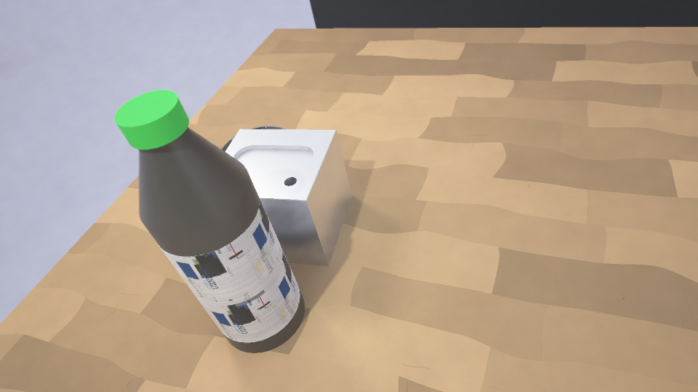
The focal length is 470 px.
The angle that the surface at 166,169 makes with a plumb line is 26°.
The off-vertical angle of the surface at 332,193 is 0°.
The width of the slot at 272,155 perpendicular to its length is 2.6 cm.
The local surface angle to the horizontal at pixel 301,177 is 1°.
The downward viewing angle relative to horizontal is 43°.
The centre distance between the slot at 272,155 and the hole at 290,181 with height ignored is 3.7 cm.
